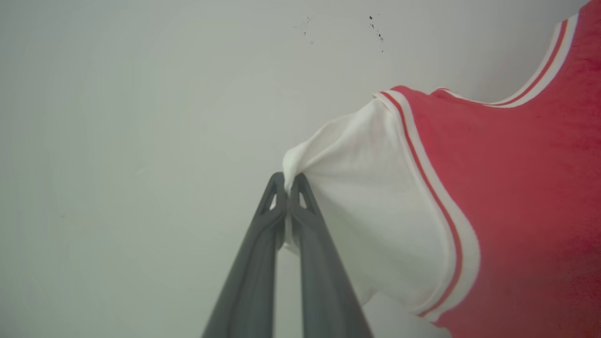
Operator: Let me check the distance from the surface at (x=62, y=72) to the surface at (x=260, y=22). Answer in cm. Round it. Tell me briefly.
Robot: Looks like 24 cm.
Operator: What's the camera depth reading for the surface at (x=82, y=25), in cm? Round it. Tell me briefly.
Robot: I'd estimate 25 cm.
Operator: Please determine how far apart the surface at (x=84, y=21) and the surface at (x=64, y=57) are. Answer in cm. Round it. Tell me briefly.
Robot: Roughly 5 cm.
Operator: How much distance separates the camera from the surface at (x=223, y=38), in cm? Round it. Tell me briefly.
Robot: The depth is 27 cm.
